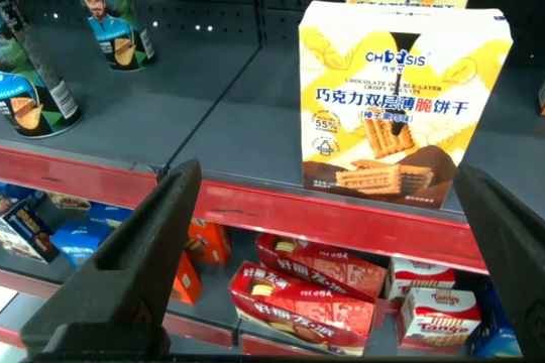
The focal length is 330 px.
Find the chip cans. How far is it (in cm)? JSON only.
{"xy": [30, 81], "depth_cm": 31.1}
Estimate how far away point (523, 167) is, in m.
0.30
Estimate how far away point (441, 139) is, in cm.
21.3
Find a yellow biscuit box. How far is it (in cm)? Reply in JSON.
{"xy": [399, 102], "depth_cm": 20.0}
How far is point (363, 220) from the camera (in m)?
0.26
